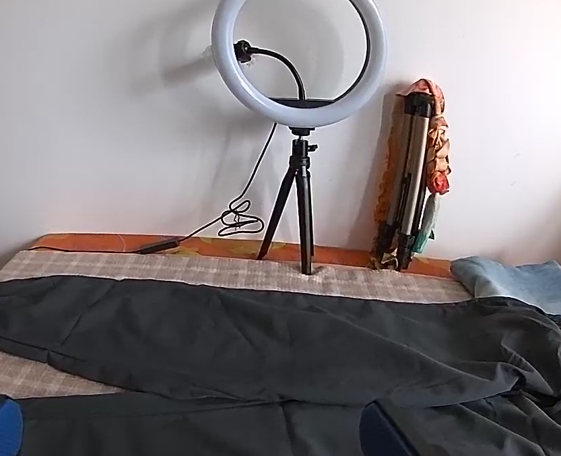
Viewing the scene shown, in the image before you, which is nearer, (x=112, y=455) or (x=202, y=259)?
(x=112, y=455)

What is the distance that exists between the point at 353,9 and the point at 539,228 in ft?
1.86

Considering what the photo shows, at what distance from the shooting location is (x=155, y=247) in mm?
678

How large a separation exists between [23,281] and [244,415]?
15.92 inches

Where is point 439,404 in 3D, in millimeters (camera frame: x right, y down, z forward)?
(180, 179, 394)

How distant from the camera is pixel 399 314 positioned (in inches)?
22.33

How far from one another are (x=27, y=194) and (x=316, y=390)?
663 millimetres

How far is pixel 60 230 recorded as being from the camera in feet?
2.44

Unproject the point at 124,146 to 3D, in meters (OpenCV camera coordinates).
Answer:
(-0.268, -0.150, 0.686)

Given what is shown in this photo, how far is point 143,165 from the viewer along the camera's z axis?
0.70 metres

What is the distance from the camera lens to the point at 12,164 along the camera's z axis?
2.235ft

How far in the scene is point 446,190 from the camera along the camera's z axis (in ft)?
2.20

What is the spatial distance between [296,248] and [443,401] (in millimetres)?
397

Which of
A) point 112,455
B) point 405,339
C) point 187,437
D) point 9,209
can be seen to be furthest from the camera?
point 9,209

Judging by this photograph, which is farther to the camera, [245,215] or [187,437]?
[245,215]

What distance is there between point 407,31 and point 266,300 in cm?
49.9

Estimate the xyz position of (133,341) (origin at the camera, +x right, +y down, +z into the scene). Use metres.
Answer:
(-0.169, 0.131, 0.443)

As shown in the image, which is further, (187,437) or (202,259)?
(202,259)

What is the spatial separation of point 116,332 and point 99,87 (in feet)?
1.43

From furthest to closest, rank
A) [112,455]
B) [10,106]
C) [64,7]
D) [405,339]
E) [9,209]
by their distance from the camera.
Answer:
1. [9,209]
2. [10,106]
3. [64,7]
4. [405,339]
5. [112,455]

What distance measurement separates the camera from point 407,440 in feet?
0.28

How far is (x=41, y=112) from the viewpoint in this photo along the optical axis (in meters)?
0.65

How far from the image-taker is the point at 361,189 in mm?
731
